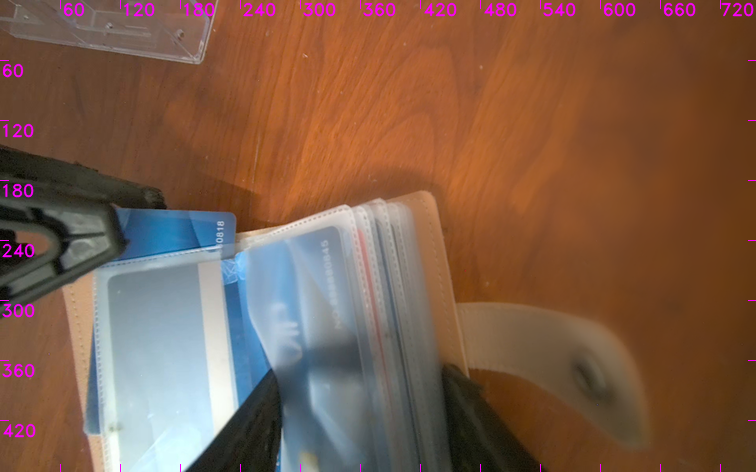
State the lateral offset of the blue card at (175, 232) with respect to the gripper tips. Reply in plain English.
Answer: My estimate is 7.4 cm left.
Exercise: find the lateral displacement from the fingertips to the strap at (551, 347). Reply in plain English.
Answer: Around 6.0 cm right.
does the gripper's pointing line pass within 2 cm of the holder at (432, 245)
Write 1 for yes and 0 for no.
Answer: 0
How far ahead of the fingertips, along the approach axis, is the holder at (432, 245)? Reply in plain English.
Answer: About 2.1 cm, forward only.
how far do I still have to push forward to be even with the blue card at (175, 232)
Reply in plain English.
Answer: It's 2.9 cm.
